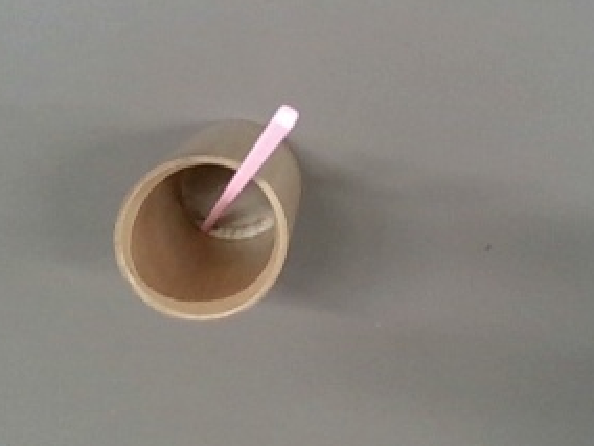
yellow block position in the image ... not in view
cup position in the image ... (199, 241)
